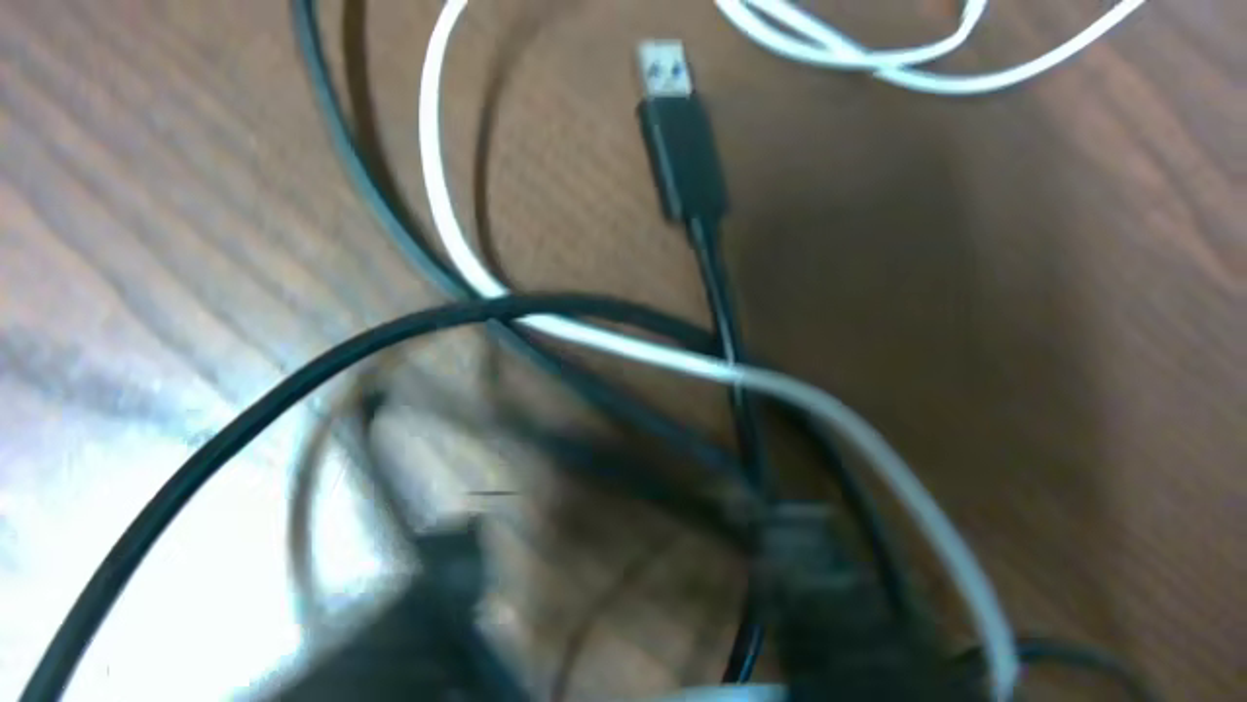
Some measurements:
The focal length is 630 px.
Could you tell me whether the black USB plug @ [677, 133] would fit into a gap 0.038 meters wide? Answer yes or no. yes
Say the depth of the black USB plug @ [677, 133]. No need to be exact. 15 centimeters
